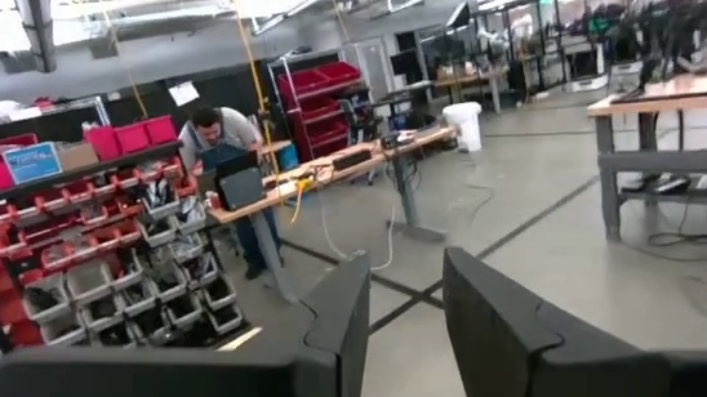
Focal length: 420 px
How far is the surface at column 561, row 241 from the surface at column 194, row 317?
2.29 meters
Give me the direct distance from the surface at column 137, row 36 to the surface at column 698, row 302.
5.54 meters
Could you estimate how much farther the surface at column 182, row 44 is from the camera than the surface at column 129, row 210?
2.84 meters
What's the distance to the surface at column 561, row 241 from the camera position?
2.68 meters
